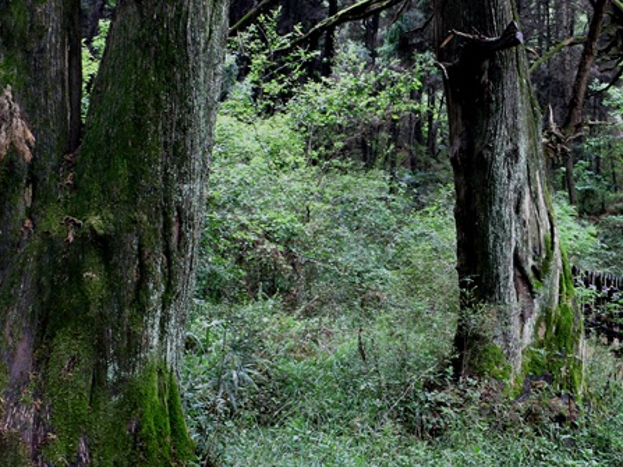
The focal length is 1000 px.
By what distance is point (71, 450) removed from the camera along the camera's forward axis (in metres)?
4.44

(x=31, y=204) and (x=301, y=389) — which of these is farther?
(x=301, y=389)

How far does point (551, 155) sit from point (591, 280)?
4661 millimetres

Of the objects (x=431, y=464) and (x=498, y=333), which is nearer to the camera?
(x=431, y=464)

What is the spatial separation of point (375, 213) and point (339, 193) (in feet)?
2.01

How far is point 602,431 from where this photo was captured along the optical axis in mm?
6444

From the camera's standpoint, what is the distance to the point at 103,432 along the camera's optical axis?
4.50 metres

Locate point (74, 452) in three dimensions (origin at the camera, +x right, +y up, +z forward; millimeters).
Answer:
(-995, -924, 4439)

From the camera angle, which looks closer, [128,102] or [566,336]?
[128,102]

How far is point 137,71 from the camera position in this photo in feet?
15.6

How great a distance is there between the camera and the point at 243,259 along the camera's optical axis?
12743 millimetres

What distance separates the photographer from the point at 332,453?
5.00 m

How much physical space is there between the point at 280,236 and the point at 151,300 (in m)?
7.98

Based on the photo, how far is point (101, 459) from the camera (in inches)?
176

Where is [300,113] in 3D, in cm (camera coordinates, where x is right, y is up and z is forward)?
(-16, 182, 1520)

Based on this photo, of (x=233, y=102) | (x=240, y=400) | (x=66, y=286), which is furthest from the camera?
(x=233, y=102)

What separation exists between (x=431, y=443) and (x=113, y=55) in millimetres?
2829

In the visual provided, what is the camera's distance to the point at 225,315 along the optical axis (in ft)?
29.3

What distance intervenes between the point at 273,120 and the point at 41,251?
417 inches

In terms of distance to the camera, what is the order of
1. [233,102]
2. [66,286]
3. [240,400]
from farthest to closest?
[233,102]
[240,400]
[66,286]

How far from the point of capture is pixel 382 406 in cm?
625

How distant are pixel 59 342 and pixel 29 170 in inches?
31.5

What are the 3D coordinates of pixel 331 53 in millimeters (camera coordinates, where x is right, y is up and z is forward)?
(405, 3696, 20424)
